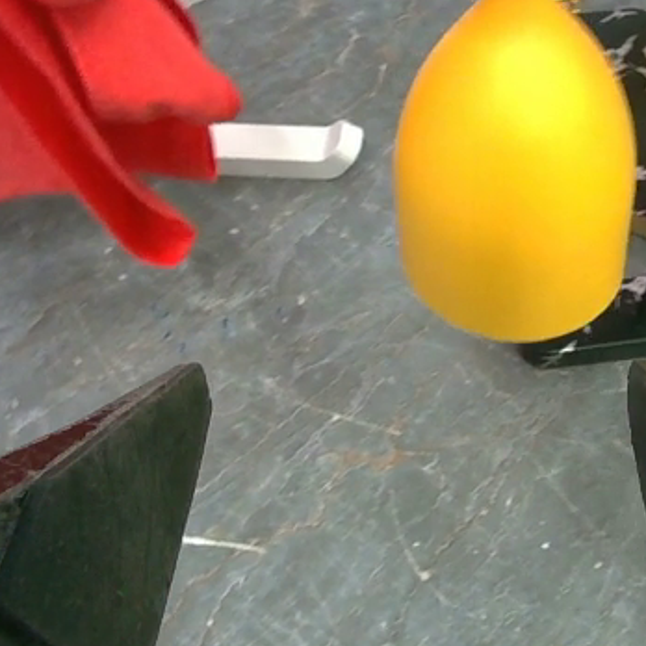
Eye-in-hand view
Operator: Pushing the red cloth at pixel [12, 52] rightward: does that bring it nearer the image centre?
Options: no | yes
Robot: yes
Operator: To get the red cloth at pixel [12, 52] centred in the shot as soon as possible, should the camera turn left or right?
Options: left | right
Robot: left
